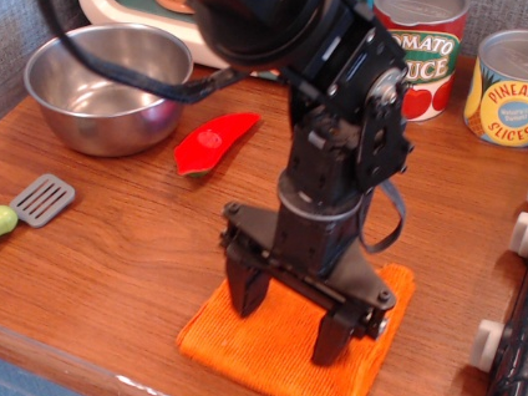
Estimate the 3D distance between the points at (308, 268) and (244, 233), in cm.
4.8
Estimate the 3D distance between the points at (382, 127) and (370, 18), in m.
0.059
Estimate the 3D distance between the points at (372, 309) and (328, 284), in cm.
2.5
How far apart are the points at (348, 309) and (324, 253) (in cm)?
3.6
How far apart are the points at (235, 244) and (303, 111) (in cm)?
9.3
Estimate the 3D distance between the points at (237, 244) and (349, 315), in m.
0.071
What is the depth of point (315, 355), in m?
0.404
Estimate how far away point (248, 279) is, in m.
0.412
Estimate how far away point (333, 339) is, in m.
0.385
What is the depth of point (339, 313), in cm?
37.8
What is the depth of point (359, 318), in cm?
37.9
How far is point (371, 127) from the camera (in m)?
0.301
